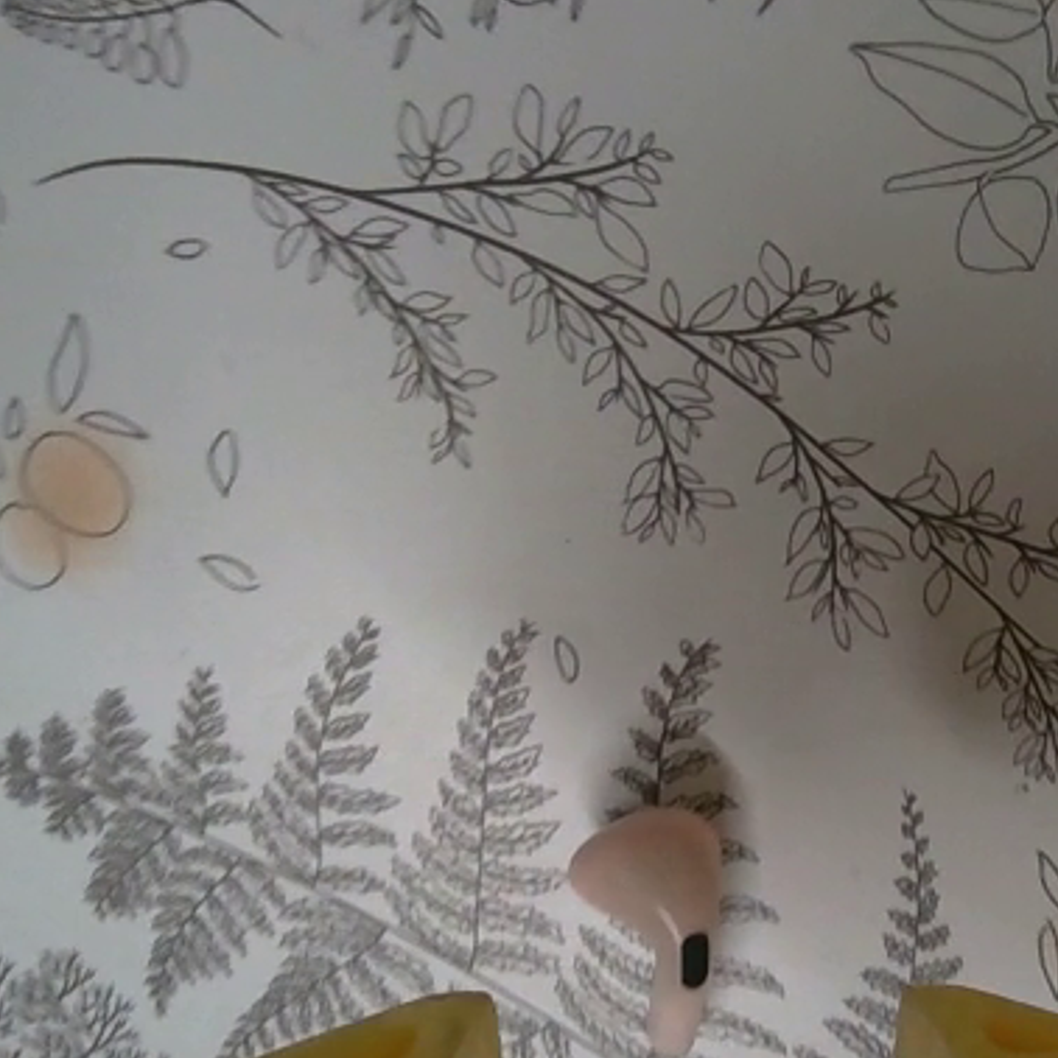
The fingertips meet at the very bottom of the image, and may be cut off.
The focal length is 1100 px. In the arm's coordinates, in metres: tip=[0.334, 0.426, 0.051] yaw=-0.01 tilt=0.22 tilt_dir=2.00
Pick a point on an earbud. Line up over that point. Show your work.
Earbud: pixel (650, 871)
Where the gripper would land: (715, 915)
Gap right in the picture ≈ -0.007 m
Gap up in the picture ≈ 0.005 m
Picture right, in the arm's axes = (cos(yaw), sin(yaw)) = (cos(-0.01), sin(-0.01)) = (1.000, -0.010)
Picture up, in the arm's axes = (-sin(yaw), cos(yaw)) = (0.010, 1.000)
Move = gap right · picture right + gap up · picture up = -0.007 · (1.000, -0.010) + 0.005 · (0.010, 1.000) = (-0.007, 0.005) m
Target = tip + move = (0.334, 0.426) + (-0.007, 0.005) = (0.327, 0.431) m
Distance to move = √((-0.007)² + 0.005²) = 0.009 m
Already lined up (within 0.02 m)? 0.009 < 0.02, so yes
